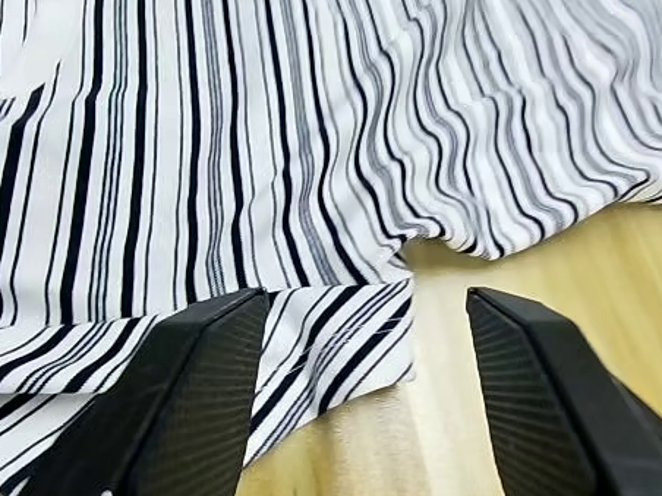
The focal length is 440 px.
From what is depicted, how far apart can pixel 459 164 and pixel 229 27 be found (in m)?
0.118

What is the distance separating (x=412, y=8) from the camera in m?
0.224

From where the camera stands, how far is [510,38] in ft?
0.727

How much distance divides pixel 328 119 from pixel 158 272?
90mm

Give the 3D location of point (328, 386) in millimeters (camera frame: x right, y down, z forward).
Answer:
(-1, 43, 137)

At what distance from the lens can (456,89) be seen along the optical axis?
0.205 metres

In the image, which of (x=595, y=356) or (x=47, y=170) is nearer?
(x=595, y=356)

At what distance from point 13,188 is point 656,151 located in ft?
0.829

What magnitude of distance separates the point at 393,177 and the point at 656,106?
147 mm

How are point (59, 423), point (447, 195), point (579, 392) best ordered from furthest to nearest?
point (447, 195), point (59, 423), point (579, 392)

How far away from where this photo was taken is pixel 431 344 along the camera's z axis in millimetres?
156

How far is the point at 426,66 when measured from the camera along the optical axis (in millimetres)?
205

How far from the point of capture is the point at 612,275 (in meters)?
0.177

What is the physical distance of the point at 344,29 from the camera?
21.3cm

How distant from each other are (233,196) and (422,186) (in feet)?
0.238

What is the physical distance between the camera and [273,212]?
16.5cm

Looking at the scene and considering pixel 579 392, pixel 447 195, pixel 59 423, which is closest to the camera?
pixel 579 392

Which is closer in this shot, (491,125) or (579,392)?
(579,392)

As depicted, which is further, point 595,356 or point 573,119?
point 573,119

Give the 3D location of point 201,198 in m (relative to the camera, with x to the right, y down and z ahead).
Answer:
(-0.046, -0.018, 0.167)

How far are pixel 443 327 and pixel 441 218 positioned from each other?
1.58 inches

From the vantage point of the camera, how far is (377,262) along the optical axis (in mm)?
150

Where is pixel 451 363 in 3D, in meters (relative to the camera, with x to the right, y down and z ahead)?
(0.043, 0.041, 0.153)
